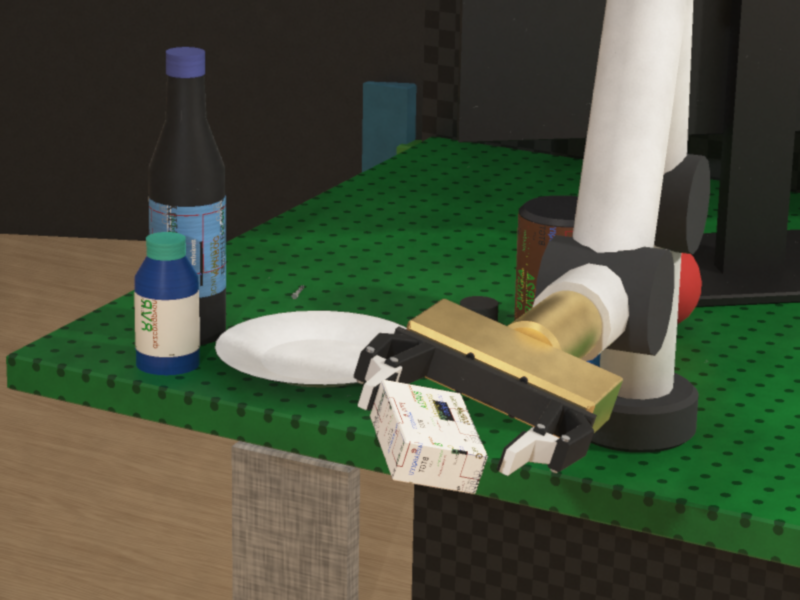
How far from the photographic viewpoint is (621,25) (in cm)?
151.6

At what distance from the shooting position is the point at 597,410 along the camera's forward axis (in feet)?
4.296

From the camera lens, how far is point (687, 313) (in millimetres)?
1869

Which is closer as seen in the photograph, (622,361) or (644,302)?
(644,302)

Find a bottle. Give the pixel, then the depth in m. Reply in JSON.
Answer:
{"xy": [192, 185], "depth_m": 1.789}

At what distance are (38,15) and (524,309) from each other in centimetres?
322.9

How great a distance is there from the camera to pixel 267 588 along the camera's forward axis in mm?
3333

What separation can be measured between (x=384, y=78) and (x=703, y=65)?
9.605ft

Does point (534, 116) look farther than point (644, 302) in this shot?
Yes

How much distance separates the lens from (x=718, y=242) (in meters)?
2.002

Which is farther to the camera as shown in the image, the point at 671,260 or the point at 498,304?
the point at 498,304

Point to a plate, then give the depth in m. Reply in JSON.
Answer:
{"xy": [301, 346], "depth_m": 1.825}

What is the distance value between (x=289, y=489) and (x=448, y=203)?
1.132m

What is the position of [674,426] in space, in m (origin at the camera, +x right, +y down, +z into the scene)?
(0.195, 0.090, 1.644)

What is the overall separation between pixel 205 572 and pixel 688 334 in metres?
1.761

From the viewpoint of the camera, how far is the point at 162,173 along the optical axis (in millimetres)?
1792

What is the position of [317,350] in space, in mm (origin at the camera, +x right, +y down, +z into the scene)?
(-65, 40, 1817)

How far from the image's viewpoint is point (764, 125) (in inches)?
76.98

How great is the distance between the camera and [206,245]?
5.939 feet
